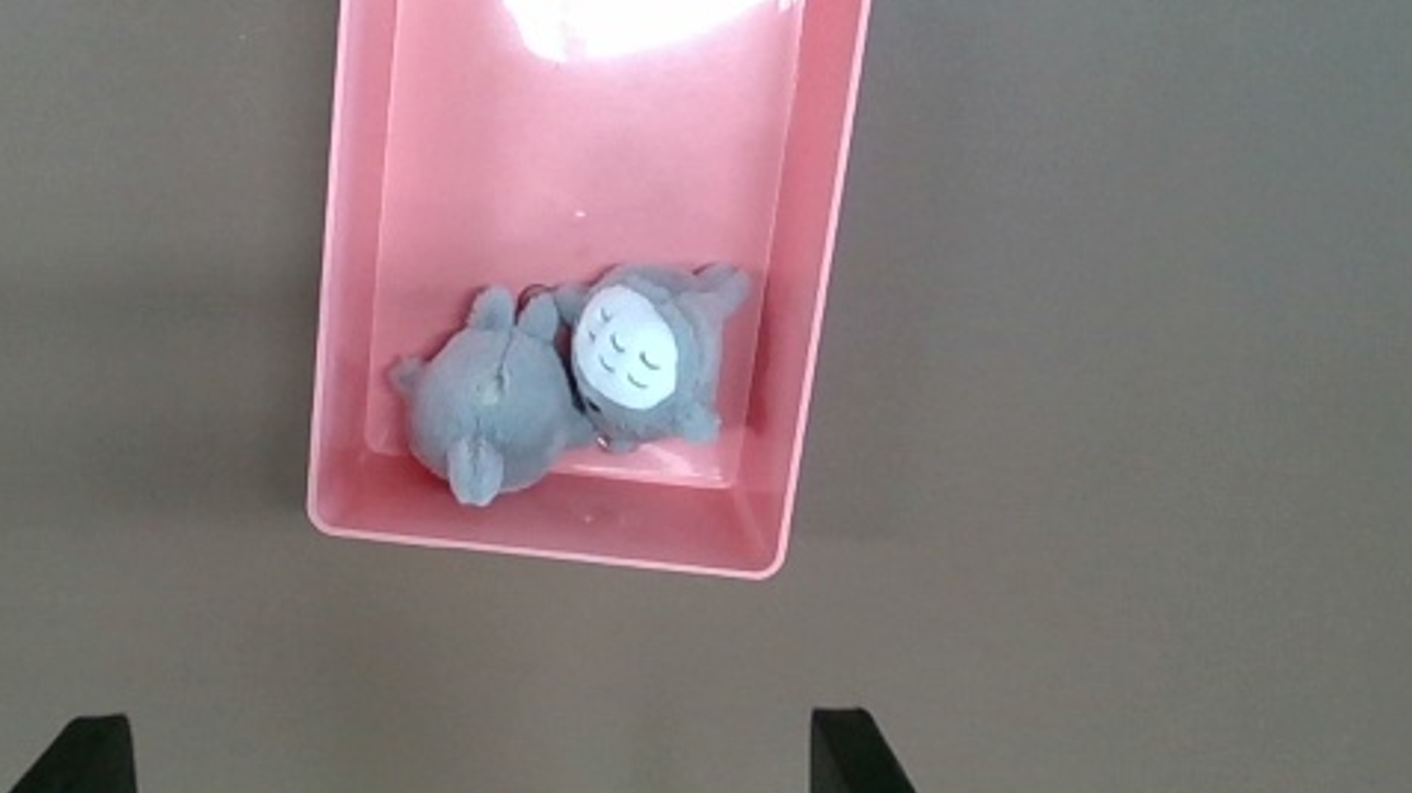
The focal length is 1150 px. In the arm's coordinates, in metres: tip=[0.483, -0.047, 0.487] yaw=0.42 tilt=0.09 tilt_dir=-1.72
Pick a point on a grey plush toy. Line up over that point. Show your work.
Grey plush toy: pixel (492, 406)
Spot straight below the gripper: (561, 256)
Offset right in the picture: about -0.034 m
Offset up in the picture: about -0.068 m
Picture right, in the arm's axes = (cos(yaw), sin(yaw)) = (cos(0.42), sin(0.42)) = (0.913, 0.408)
Picture up, in the arm's axes = (-sin(yaw), cos(yaw)) = (-0.408, 0.913)
Move = offset right * picture right + offset up * picture up = -0.034 * (0.913, 0.408) + (-0.068) * (-0.408, 0.913) = (-0.003, -0.076) m
Goal = tip + move = (0.483, -0.047) + (-0.003, -0.076) = (0.480, -0.123) m
Distance to move = sqrt((-0.003)^2 + (-0.076)^2) = 0.076 m
Already lined up (within 0.02 m)? 0.076 >= 0.02, so no
